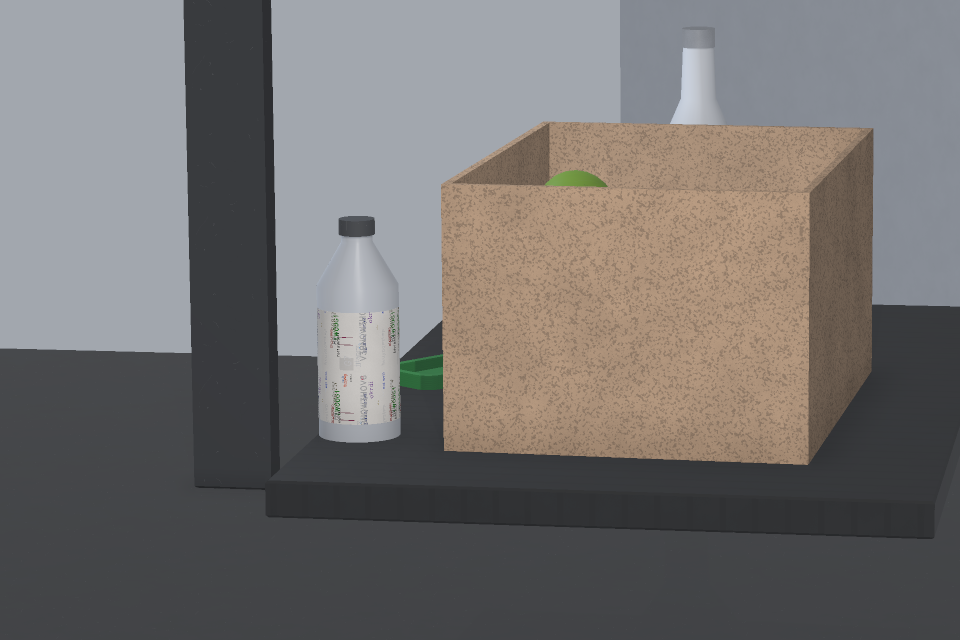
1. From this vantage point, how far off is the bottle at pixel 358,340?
10.7 feet
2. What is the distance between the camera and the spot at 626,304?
10.4 feet
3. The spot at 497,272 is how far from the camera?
10.5 feet
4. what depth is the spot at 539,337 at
10.5 feet
